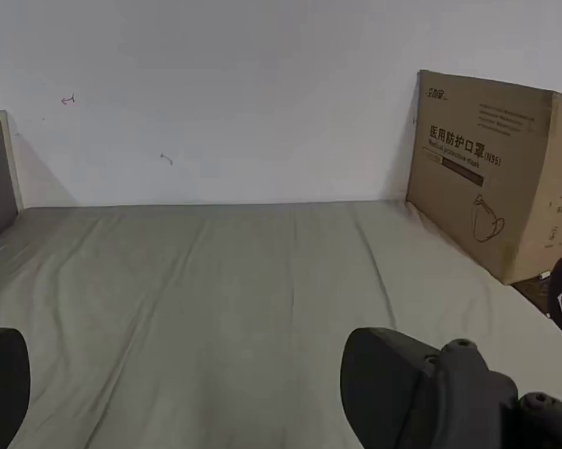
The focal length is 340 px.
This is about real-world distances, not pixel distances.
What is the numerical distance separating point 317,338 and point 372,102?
85.8cm

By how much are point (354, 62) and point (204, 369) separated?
3.366 feet

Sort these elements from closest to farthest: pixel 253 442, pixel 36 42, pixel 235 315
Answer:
pixel 253 442 < pixel 235 315 < pixel 36 42

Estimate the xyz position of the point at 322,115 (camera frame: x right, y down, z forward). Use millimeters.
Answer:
(153, -364, 1121)

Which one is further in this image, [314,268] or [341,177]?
[341,177]

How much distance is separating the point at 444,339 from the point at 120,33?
1.189 meters

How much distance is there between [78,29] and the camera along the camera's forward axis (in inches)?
31.76

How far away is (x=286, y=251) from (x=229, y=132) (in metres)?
0.449

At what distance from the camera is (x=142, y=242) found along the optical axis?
876 millimetres

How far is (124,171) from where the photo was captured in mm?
1054

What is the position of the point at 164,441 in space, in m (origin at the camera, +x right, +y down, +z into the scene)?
(-0.139, 0.311, 0.395)

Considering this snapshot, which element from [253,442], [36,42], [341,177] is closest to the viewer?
[253,442]

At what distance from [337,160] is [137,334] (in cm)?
90.0

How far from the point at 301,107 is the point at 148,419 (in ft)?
3.250

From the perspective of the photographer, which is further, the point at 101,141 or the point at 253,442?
the point at 101,141

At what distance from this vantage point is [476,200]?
93.8 cm

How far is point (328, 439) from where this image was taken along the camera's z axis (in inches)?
17.04

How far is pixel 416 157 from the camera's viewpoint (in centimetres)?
124.5

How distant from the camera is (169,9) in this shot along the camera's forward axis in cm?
85.6

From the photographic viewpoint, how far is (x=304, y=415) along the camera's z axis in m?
0.468

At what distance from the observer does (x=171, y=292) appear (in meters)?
0.699

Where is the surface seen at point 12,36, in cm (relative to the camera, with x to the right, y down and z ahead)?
(-86.9, -63.3, 74.3)
